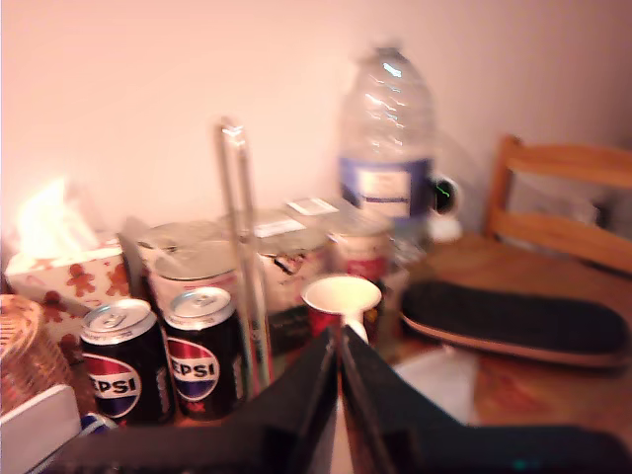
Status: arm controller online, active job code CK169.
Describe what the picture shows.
A cluttered wooden table against a pale wall holds two Pepsi cans, several tins, a tissue box, a cup, a large plastic bottle with a blue label and a dark elongated case, with a wooden chair to the right and dark gripper fingers in the foreground.
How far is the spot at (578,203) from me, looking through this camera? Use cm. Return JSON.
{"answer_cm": 131.6}
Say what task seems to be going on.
The gripper seems to be reaching toward the red and white cup on the table, perhaps to pick it up.
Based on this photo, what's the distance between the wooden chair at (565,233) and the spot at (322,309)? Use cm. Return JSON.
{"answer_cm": 56.8}
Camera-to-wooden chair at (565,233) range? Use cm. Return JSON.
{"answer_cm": 81.0}
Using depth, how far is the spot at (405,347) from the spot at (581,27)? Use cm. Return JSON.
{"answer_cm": 96.3}
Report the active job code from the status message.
The active job code is CK169.
